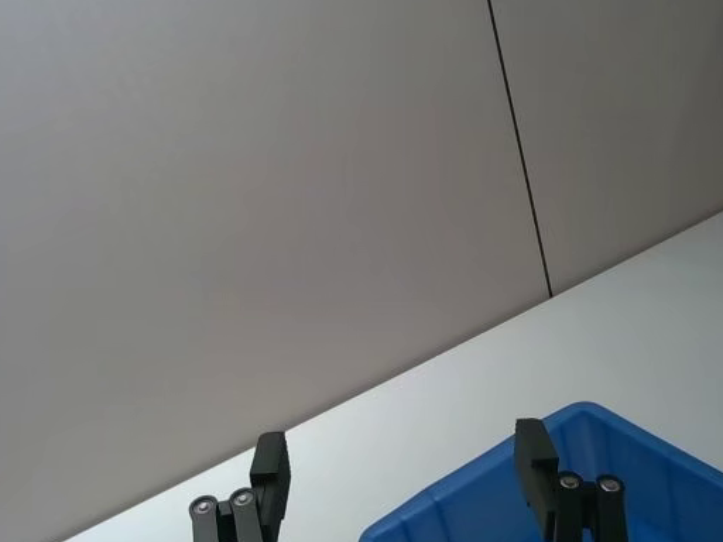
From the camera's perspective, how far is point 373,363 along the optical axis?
612 millimetres

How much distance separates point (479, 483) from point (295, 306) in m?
0.28

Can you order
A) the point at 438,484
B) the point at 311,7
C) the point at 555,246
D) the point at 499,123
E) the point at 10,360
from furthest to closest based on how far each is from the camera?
the point at 555,246 → the point at 499,123 → the point at 311,7 → the point at 10,360 → the point at 438,484

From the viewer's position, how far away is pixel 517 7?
1.920 feet

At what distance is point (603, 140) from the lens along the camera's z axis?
663 mm

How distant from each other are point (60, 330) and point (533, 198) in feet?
1.67

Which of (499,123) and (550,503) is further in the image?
(499,123)

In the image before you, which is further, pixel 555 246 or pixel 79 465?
pixel 555 246

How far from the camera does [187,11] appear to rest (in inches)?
18.65

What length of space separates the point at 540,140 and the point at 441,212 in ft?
0.49

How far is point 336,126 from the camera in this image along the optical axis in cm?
54.3

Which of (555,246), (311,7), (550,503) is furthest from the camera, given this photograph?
(555,246)

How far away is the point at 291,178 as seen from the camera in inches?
21.14

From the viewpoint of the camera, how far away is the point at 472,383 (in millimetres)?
555

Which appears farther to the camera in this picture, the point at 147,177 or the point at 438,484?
the point at 147,177

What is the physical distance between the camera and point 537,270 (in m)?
0.67

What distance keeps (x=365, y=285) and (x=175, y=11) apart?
0.31 meters

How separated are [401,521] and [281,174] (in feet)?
1.09

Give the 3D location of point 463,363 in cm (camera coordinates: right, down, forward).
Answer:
(10.9, 9.9, 59.6)

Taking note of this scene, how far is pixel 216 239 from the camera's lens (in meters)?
0.52

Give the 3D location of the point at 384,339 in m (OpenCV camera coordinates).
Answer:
(0.026, 0.075, 0.612)

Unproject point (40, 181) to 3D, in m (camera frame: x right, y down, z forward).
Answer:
(-0.265, -0.074, 0.459)

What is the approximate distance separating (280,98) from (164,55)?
0.346ft
